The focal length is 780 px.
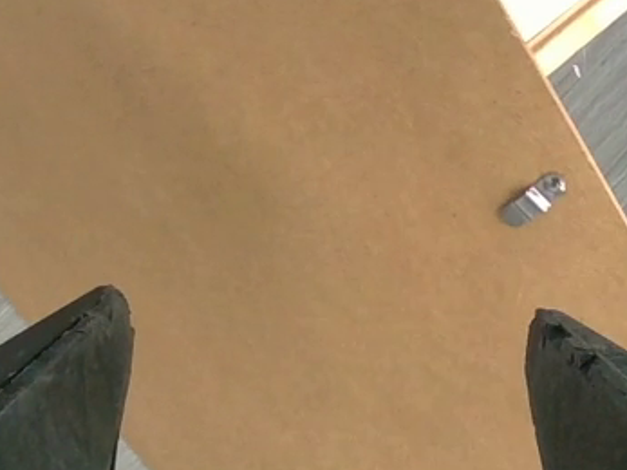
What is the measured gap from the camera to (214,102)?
0.225m

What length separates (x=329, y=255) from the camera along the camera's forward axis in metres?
0.237

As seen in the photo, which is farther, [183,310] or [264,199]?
[183,310]

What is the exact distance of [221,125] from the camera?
0.228 metres

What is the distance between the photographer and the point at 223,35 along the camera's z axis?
0.678 feet

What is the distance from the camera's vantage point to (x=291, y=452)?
1.081 feet

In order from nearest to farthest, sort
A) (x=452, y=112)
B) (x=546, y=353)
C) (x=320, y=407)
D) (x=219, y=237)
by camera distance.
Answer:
1. (x=546, y=353)
2. (x=452, y=112)
3. (x=219, y=237)
4. (x=320, y=407)

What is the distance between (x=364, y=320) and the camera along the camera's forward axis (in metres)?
0.249

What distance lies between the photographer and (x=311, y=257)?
24.3 cm

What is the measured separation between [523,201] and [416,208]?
0.031 metres

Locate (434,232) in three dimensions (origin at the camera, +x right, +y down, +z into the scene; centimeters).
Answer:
(3.3, -0.1, 20.8)

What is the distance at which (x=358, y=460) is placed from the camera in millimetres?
302

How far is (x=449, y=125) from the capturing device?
7.27 inches

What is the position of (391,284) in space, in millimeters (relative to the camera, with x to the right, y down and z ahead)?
(23, 15, 231)

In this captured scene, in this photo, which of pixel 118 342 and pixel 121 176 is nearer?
pixel 118 342

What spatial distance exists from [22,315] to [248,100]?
0.242m

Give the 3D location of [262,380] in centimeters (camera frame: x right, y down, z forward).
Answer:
(-1.9, 5.6, 30.5)

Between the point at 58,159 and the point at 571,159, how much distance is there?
0.194m

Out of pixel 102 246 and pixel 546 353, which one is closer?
pixel 546 353

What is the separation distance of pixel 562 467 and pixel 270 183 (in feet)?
0.433

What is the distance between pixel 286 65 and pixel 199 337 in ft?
0.474

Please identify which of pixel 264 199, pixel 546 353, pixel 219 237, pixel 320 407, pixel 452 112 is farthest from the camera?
pixel 320 407

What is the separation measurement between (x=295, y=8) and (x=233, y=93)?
0.037m
